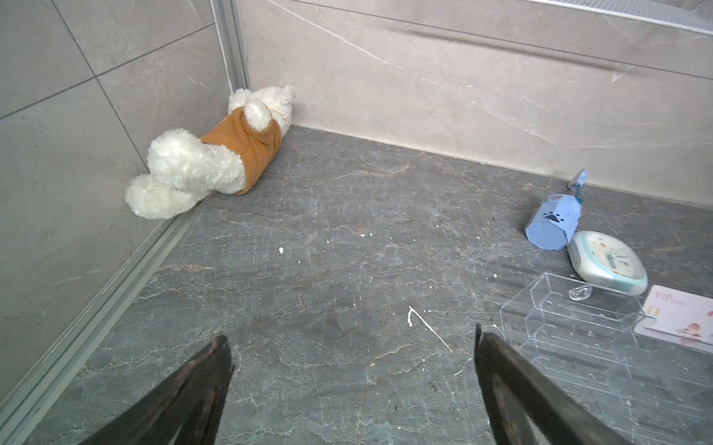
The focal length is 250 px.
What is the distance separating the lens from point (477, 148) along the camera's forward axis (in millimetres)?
599

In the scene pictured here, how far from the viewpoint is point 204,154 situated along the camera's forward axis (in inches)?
12.09

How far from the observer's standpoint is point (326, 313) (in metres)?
0.324

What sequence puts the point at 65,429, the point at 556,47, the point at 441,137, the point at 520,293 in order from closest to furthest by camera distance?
1. the point at 65,429
2. the point at 520,293
3. the point at 556,47
4. the point at 441,137

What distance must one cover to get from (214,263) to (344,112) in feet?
1.355

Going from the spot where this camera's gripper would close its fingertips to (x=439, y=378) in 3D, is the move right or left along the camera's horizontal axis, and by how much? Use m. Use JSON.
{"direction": "right", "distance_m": 0.098}

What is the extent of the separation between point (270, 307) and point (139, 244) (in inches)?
9.50

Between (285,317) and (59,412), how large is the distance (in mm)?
213

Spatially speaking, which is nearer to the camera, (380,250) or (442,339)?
(442,339)

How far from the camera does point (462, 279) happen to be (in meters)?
0.378

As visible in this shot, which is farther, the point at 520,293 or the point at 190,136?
the point at 520,293

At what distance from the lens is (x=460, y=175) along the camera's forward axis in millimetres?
546

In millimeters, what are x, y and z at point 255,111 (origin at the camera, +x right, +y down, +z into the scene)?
(-144, -133, 358)

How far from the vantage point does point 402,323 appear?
0.325 m

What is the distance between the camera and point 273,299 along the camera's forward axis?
0.327m

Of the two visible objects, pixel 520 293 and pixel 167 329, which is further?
pixel 520 293

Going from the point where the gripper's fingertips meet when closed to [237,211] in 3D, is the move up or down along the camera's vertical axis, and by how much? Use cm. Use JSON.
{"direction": "up", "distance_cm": 5.0}

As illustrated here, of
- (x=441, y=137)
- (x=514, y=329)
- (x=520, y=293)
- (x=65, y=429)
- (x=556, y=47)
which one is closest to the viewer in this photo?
(x=65, y=429)

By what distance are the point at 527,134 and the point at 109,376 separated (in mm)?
778

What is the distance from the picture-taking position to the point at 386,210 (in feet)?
1.485

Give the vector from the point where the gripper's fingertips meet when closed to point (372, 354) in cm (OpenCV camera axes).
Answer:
(2.1, 10.9, 20.4)

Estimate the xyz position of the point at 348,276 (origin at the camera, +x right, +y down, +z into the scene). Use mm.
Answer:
(-10, 88, 360)

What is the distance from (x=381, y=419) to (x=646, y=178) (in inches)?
30.77

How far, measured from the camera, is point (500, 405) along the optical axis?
0.082 metres

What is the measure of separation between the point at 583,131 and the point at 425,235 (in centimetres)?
43.9

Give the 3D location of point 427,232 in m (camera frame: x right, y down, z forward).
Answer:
(0.123, 0.034, 0.430)

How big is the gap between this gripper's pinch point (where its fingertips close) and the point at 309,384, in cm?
22.4
